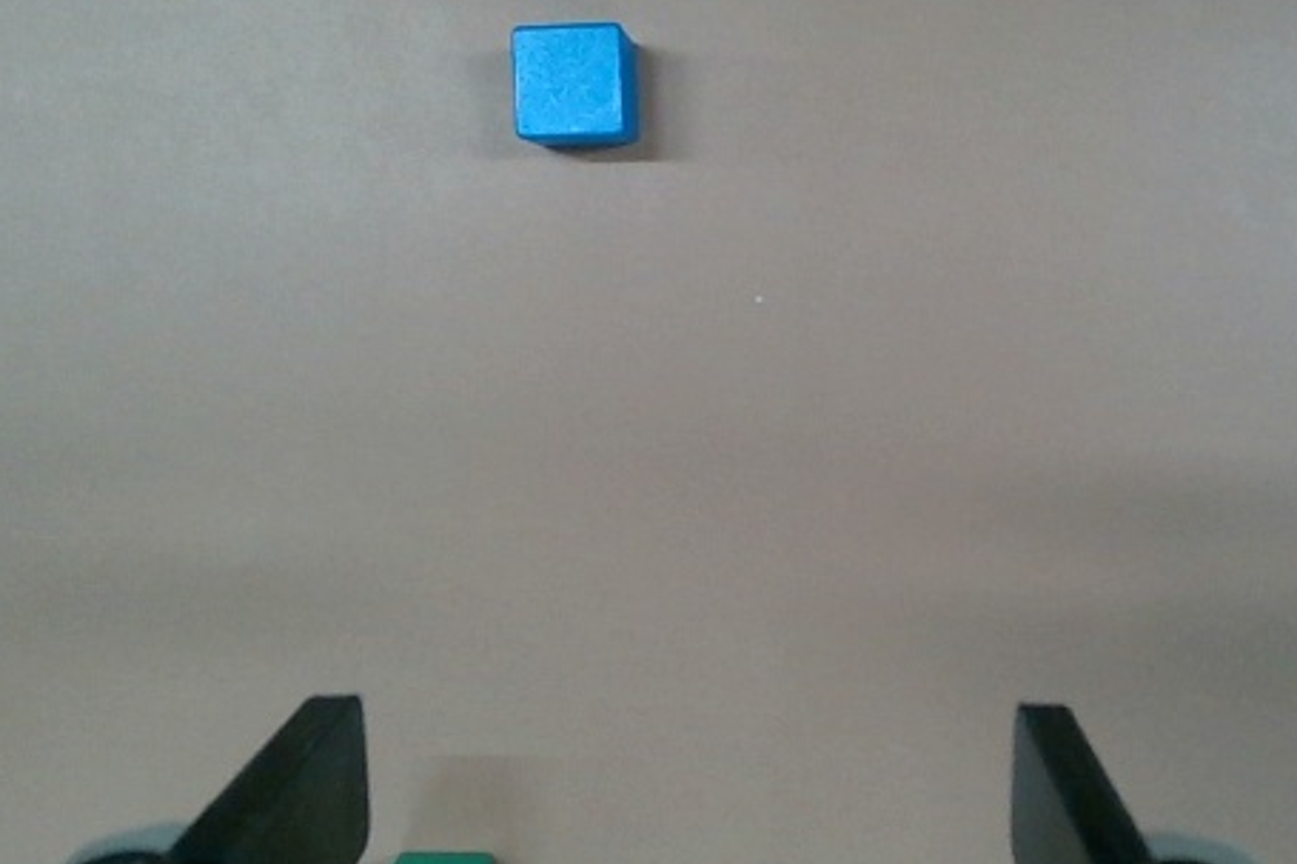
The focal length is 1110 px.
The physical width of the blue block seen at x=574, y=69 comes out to 5.4 centimetres.
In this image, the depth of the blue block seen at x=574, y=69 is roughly 48.6 centimetres.
